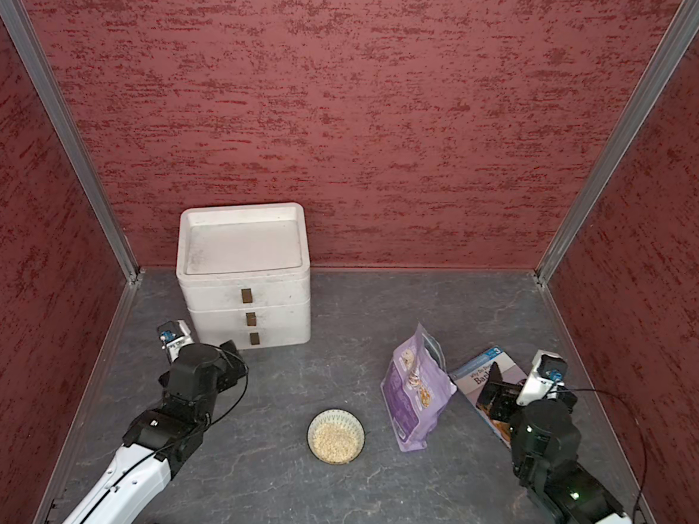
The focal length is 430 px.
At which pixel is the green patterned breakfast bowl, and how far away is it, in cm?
(336, 435), 86.7 cm
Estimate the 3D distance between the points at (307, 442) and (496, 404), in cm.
36.3
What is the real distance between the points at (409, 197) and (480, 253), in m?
0.30
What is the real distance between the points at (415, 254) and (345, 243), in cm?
20.5
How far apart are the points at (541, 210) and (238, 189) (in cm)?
77.5
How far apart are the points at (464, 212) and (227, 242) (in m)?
0.61
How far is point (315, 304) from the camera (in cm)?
116.4
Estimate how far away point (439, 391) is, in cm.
76.9
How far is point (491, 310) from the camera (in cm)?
114.8
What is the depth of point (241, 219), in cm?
98.1
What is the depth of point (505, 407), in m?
0.70
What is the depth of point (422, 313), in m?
1.15
